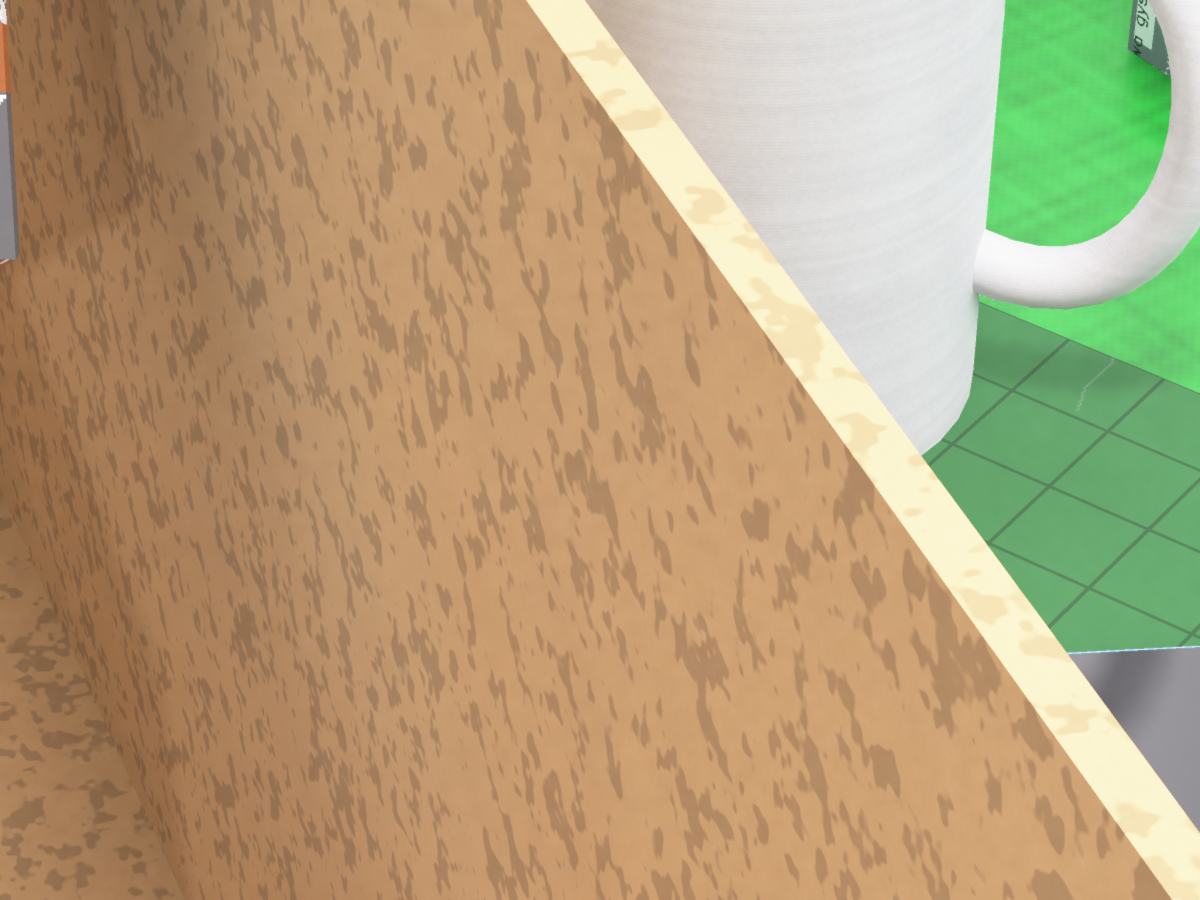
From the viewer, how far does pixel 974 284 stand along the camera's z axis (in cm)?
65.3

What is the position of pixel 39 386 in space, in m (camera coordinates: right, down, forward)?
(-0.080, -0.009, 0.593)

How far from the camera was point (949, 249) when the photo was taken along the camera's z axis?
2.094 ft

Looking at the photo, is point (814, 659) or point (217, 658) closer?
point (814, 659)

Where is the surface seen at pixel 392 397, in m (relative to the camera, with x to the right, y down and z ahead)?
(-0.020, -0.005, 0.412)

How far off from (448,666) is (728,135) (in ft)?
0.683

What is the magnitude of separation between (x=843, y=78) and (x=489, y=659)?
0.730 ft

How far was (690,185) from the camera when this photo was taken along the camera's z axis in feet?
1.062

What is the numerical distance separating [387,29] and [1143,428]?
0.301 m

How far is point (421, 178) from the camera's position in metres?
0.386

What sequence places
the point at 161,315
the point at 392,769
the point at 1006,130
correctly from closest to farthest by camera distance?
the point at 392,769 → the point at 161,315 → the point at 1006,130

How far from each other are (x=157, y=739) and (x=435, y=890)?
0.135m

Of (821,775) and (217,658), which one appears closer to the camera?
(821,775)

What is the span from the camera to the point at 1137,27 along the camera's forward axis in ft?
2.468

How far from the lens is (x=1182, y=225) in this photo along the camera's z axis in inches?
25.10

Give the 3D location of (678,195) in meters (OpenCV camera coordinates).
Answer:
(0.006, -0.020, 0.323)

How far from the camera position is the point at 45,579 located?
62.2 cm

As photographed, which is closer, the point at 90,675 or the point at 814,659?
the point at 814,659

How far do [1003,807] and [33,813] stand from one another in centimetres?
32.1

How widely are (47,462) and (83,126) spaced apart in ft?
0.285

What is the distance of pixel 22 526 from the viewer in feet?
2.072

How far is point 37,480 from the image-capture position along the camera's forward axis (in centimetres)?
61.1

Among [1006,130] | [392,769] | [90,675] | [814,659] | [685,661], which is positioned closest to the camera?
[814,659]
